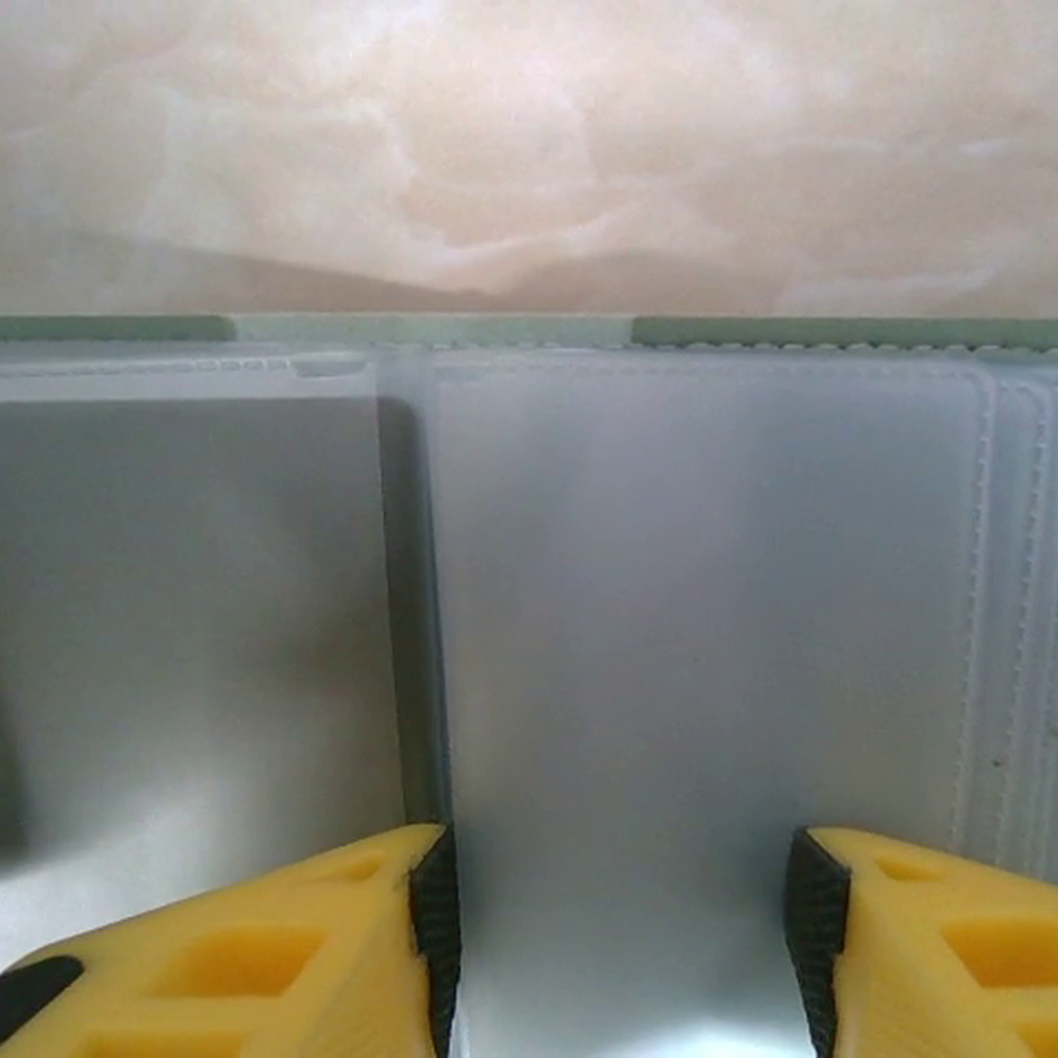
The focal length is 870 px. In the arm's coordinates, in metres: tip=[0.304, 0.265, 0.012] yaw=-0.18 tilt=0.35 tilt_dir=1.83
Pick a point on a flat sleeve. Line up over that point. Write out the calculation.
Flat sleeve: at (673, 638)
Going straight down, the gripper lands at: (634, 865)
Offset right in the picture ~ 0.004 m
Offset up in the picture ~ 0.027 m
Picture right, in the arm's axes = (cos(yaw), sin(yaw)) = (cos(-0.18), sin(-0.18)) = (0.984, -0.179)
Picture up, in the arm's axes = (-sin(yaw), cos(yaw)) = (0.179, 0.984)
Move = offset right * picture right + offset up * picture up = 0.004 * (0.984, -0.179) + 0.027 * (0.179, 0.984) = (0.009, 0.026) m
Goal = tip + move = (0.304, 0.265) + (0.009, 0.026) = (0.313, 0.291) m
Distance to move = sqrt(0.009**2 + 0.026**2) = 0.028 m
Lined up before moving (within 0.02 m)? 0.028 >= 0.02, so no
